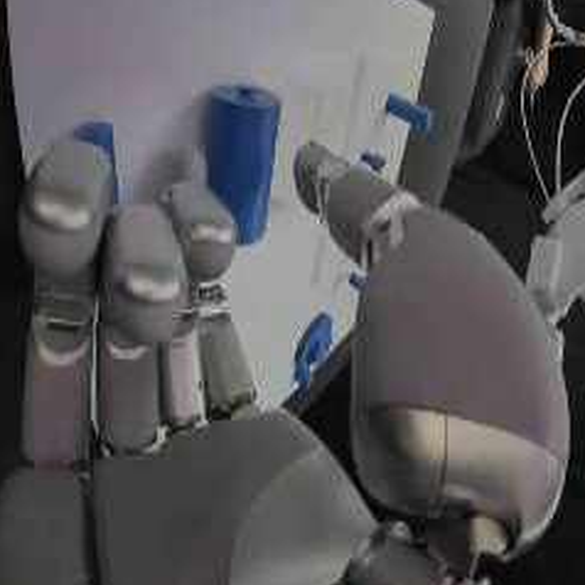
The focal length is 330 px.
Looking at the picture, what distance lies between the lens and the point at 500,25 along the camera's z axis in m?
1.063

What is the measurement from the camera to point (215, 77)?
140 mm

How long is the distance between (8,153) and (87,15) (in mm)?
50

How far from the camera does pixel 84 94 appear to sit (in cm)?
9.7

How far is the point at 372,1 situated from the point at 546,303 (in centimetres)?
31.3

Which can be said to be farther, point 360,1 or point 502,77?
point 502,77

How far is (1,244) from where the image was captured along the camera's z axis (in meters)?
0.099

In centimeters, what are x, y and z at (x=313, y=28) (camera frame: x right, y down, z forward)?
(1.5, -12.6, 17.2)

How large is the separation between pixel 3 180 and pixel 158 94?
0.230ft

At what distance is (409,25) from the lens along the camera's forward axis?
0.858ft

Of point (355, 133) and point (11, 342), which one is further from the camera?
point (355, 133)

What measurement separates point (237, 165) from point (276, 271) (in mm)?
127

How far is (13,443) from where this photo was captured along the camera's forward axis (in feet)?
0.461

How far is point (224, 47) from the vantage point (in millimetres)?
135

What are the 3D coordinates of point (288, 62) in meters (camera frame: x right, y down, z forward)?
(-0.001, -0.105, 0.171)

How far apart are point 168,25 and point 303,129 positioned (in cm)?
11.3

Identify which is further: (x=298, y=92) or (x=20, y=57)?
(x=298, y=92)

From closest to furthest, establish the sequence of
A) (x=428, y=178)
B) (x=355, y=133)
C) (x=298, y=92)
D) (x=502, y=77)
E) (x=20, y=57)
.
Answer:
1. (x=20, y=57)
2. (x=298, y=92)
3. (x=355, y=133)
4. (x=428, y=178)
5. (x=502, y=77)

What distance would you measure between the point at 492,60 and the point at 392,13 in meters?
1.396

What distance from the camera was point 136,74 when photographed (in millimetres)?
110

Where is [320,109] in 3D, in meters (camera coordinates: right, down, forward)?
(0.021, -0.099, 0.211)

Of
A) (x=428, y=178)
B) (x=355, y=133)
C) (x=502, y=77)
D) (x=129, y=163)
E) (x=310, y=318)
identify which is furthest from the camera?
(x=502, y=77)

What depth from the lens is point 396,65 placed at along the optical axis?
0.890 feet
